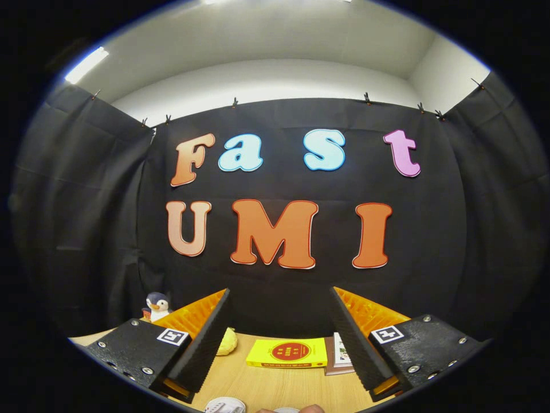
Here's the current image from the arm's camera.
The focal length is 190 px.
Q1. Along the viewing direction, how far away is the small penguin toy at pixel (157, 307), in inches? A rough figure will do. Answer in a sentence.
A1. The depth of the small penguin toy at pixel (157, 307) is 21 in.

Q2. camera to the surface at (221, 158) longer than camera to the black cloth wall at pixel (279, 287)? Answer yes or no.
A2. Yes.

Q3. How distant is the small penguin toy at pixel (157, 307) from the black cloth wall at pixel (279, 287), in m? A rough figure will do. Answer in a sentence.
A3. Going straight from the black cloth wall at pixel (279, 287) to the small penguin toy at pixel (157, 307) covers 0.54 m.

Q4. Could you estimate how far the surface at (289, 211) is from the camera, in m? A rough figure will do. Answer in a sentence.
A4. Looking through the camera, the surface at (289, 211) is about 0.80 m away.

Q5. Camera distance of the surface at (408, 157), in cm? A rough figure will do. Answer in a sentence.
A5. Looking through the camera, the surface at (408, 157) is about 73 cm away.

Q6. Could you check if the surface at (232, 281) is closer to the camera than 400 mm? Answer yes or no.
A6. No.

